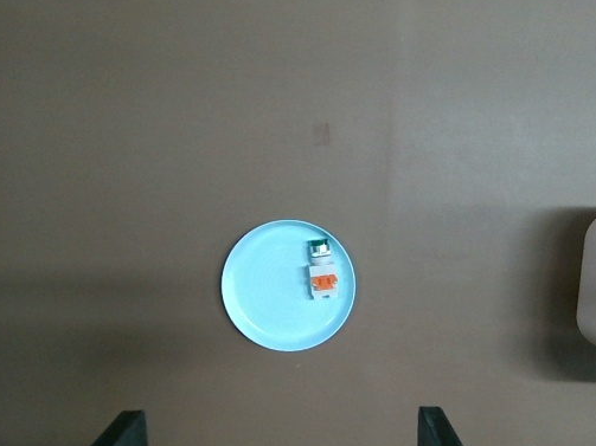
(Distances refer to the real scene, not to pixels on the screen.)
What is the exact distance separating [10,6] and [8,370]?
503 mm

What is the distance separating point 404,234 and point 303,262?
147 millimetres

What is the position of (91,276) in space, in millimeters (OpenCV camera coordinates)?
(-290, 76, 651)

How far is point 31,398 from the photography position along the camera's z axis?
661 millimetres

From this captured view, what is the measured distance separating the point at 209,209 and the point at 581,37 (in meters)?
0.565

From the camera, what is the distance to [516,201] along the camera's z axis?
0.637 meters

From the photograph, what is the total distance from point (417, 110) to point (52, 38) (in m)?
0.503

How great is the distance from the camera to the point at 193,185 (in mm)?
643

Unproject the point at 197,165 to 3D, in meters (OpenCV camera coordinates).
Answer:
(-0.138, -0.079, 0.642)

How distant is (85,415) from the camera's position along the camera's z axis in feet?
2.167

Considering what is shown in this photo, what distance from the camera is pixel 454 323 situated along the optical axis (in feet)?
2.119

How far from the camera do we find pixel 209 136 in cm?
64.0

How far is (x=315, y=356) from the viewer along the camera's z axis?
25.64 inches

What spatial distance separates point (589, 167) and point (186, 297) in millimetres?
598

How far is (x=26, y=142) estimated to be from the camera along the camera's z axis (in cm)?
64.5

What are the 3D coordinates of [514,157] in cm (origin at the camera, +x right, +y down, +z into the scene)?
(30.3, -9.1, 63.4)

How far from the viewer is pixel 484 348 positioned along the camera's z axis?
64.7 centimetres

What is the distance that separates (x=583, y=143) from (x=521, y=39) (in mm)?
169
